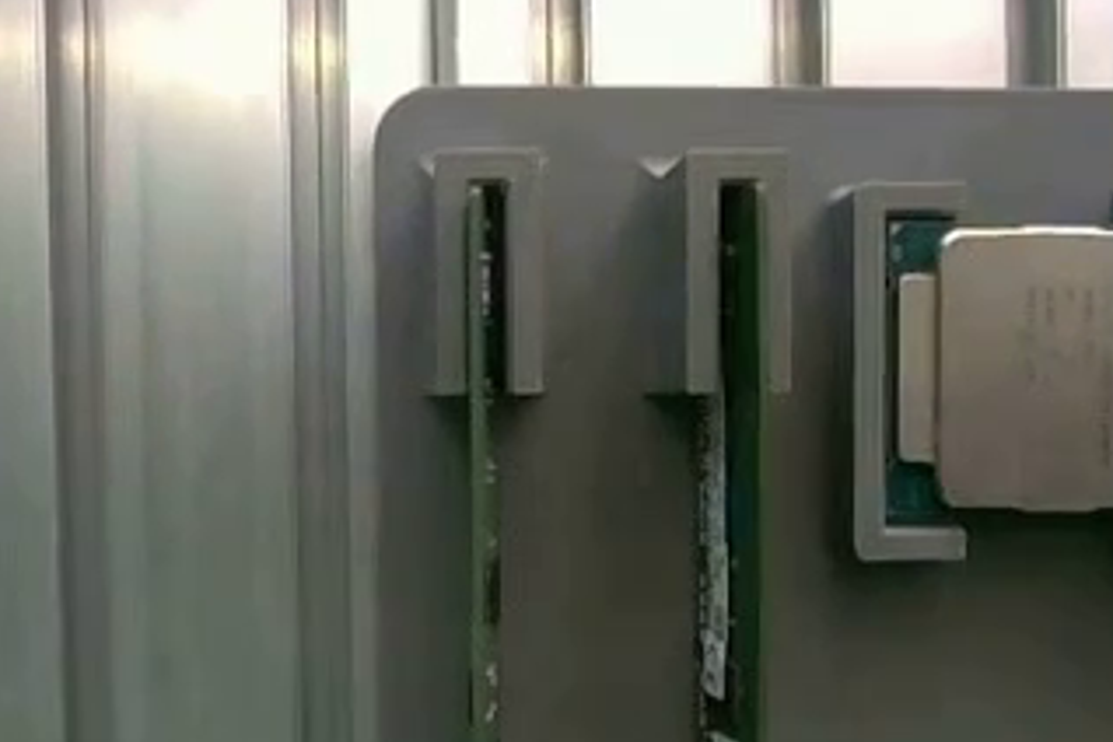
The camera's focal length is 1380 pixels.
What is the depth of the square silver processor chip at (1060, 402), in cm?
21.2
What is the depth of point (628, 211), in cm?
22.1
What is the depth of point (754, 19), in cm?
22.8
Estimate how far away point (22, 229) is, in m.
0.225
